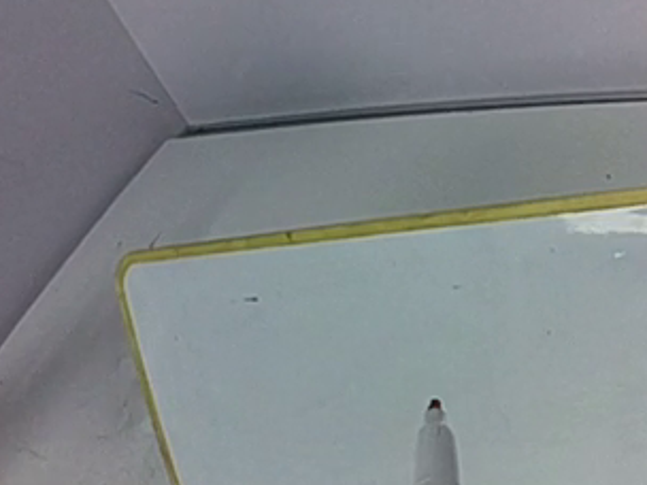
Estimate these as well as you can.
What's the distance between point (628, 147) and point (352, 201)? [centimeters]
25.5
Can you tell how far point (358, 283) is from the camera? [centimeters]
30.6
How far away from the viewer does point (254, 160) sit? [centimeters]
82.5
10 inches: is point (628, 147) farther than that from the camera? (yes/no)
Yes.
